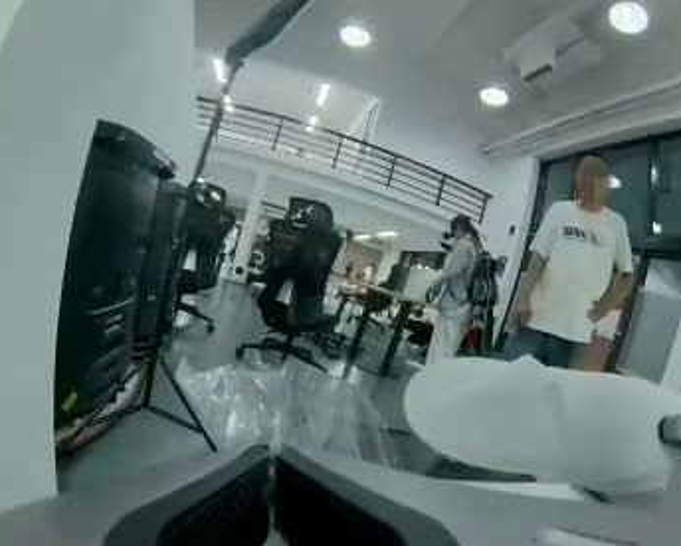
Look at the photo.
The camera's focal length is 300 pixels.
Give an estimate of the distance between the point at [210, 345] and the point at [68, 388]. (Unit: feet) Tell me briefly.

The 3D distance between the point at [210, 345] and the point at [68, 388] comes to 4.6ft.

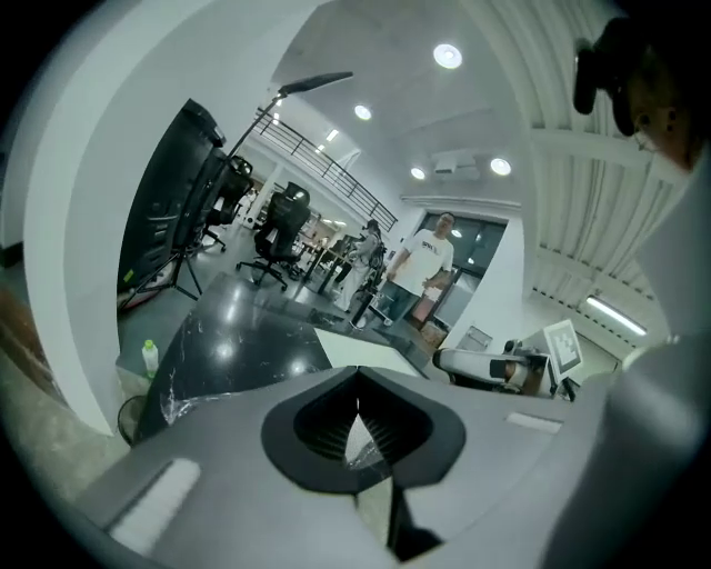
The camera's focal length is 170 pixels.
Give an estimate of the distance between the white T-shirt seen at [429, 259] and the point at [297, 138]. (Unit: feet) Tell me briefly.

The 3D distance between the white T-shirt seen at [429, 259] and the point at [297, 138] comes to 20.5ft.

